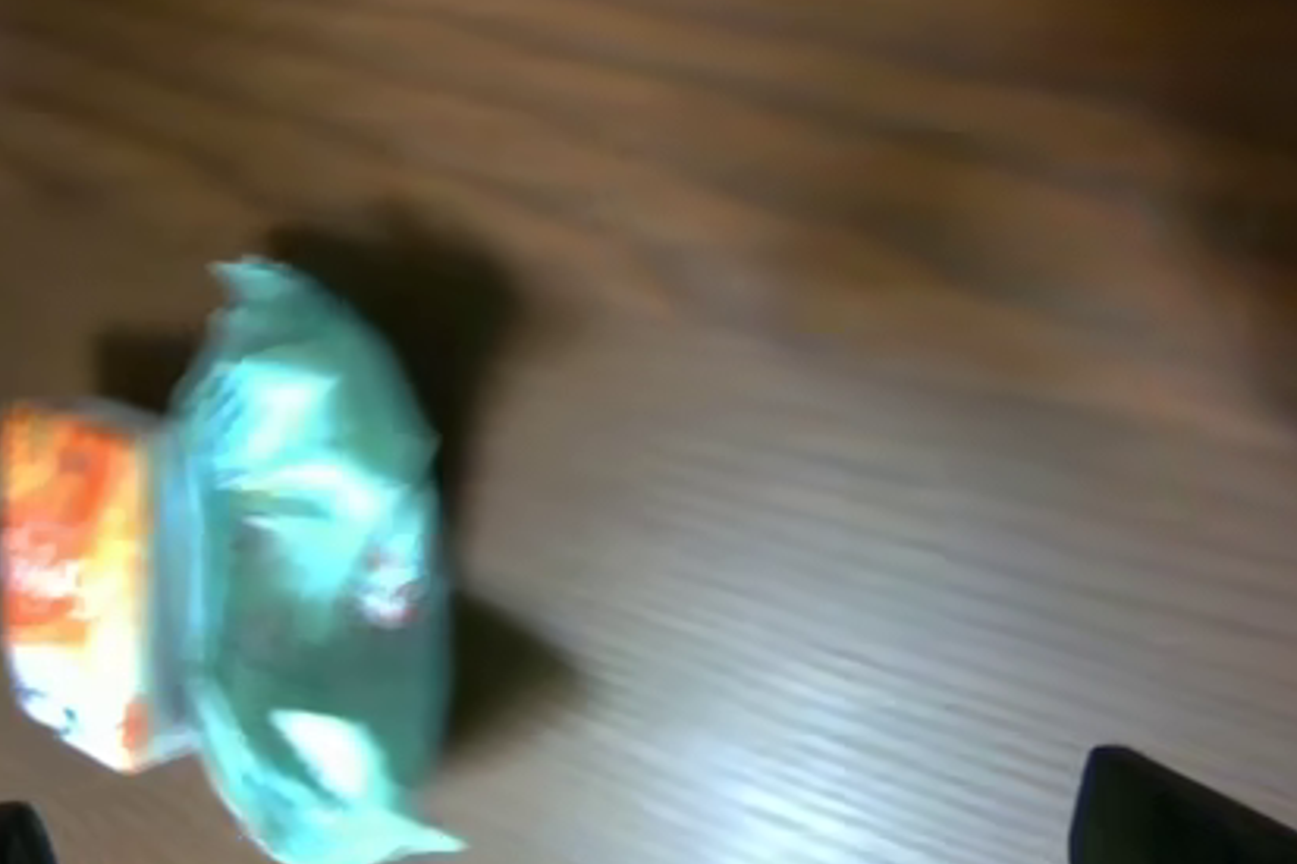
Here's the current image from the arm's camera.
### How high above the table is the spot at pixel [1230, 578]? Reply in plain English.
It's 0 millimeters up.

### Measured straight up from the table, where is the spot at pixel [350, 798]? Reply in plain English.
Its height is 36 millimeters.

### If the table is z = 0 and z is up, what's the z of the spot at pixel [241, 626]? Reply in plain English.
It's 41 millimeters up.

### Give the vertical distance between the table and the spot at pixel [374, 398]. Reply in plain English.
It's 33 millimeters up.

